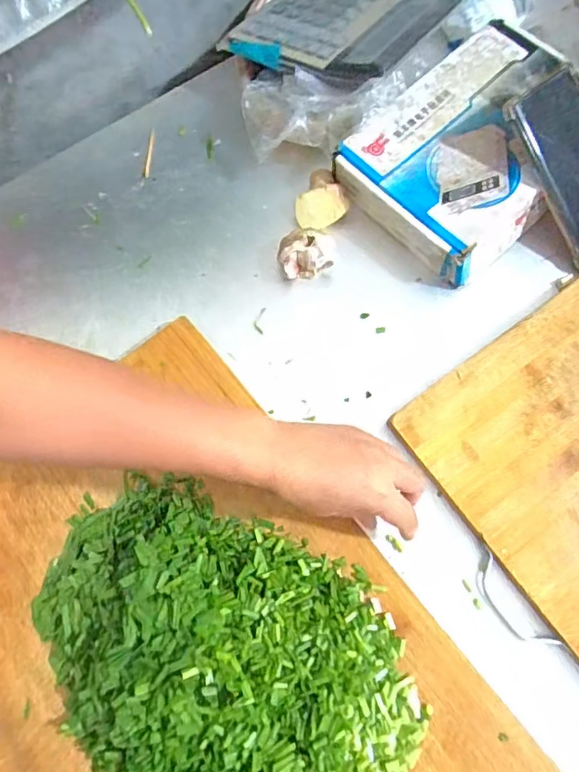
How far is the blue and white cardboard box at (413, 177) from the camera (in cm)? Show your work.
Edges: (351, 199), (537, 46)
Actual span ≈ 23.6 cm
Apparent span = √((537 − 351)² + (199 − 46)²) = 241 px
Focal length ≈ 530 px
Distance = focal length × actual span / apparent span = 530 × 23.6 / 241 = 51.9 cm
